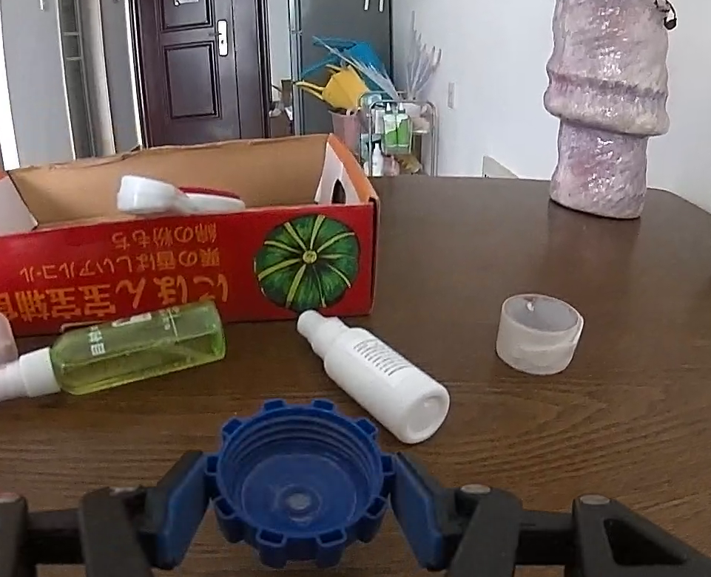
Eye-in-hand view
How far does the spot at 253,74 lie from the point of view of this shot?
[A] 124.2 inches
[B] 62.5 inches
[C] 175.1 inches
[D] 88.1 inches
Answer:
[C] 175.1 inches
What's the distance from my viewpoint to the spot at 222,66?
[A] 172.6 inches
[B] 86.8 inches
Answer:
[A] 172.6 inches
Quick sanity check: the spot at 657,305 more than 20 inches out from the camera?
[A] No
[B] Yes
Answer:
[A] No
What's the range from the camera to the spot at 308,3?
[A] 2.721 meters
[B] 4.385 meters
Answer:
[A] 2.721 meters
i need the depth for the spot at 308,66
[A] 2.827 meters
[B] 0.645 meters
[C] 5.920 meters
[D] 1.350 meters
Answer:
[A] 2.827 meters
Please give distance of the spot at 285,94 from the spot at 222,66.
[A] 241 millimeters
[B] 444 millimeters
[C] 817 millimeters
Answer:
[C] 817 millimeters
